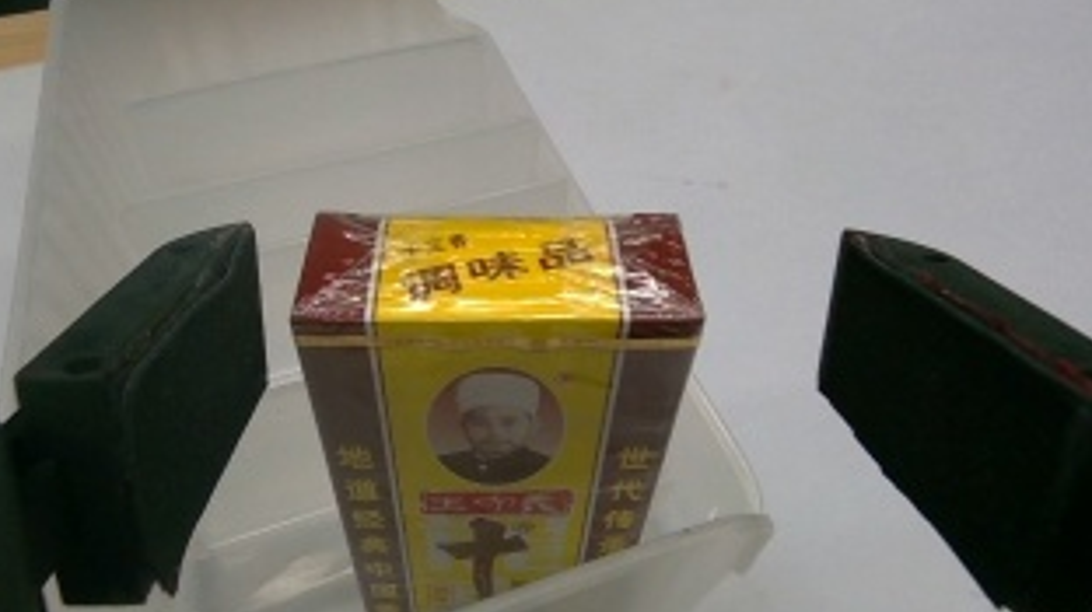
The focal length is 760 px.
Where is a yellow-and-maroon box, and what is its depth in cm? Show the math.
Position in the image: (498, 333)
Edge pixels: (319, 433), (698, 334)
Apparent span = √((698 - 319)² + (433 - 334)²) = 392 px
Physical span ≈ 6.1 cm
Distance = focal length · physical span / apparent span = 760 · 6.1 / 392 = 11.8 cm
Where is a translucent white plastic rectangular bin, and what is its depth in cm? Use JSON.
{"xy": [271, 85], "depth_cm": 25.7}
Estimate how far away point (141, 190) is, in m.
0.256
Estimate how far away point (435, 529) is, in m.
0.141
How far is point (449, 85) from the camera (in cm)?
27.6
